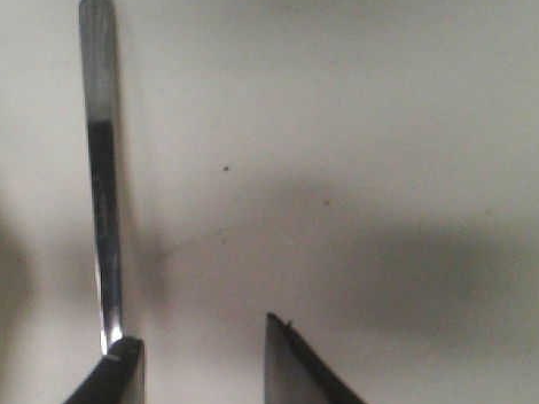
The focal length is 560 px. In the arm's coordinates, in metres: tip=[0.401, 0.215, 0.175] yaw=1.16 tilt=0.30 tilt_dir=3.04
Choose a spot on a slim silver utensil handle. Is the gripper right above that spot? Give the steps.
Slim silver utensil handle: pixel (98, 28)
Going straight down, the gripper lands at: (225, 315)
Gap right in the image ≈ -0.034 m
Gap up in the image ≈ 0.083 m
Image right, in the arm's axes = (cos(yaw), sin(yaw)) = (cos(1.16), sin(1.16)) = (0.399, 0.917)
Image up, in the arm's axes = (-sin(yaw), cos(yaw)) = (-0.917, 0.399)
Move = gap right × image right + gap up × image up = -0.034 × (0.399, 0.917) + 0.083 × (-0.917, 0.399) = (-0.090, 0.002) m
Target = tip + move = (0.401, 0.215) + (-0.090, 0.002) = (0.311, 0.217) m
Length of the move = √((-0.090)² + 0.002²) = 0.090 m
Lined up (within 0.02 m)? 0.090 ≥ 0.02, so no
